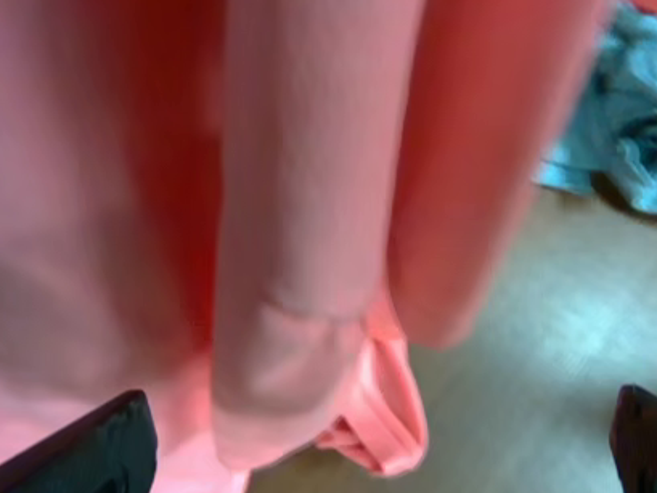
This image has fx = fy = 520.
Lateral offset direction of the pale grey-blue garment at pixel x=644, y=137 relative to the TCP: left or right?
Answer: Easy: right.
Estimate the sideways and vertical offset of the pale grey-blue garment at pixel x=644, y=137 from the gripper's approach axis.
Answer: You'd move 0.200 m right and 0.040 m down.
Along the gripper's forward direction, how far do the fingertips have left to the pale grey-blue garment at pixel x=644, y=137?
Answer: 0.326 m in the pointing direction.
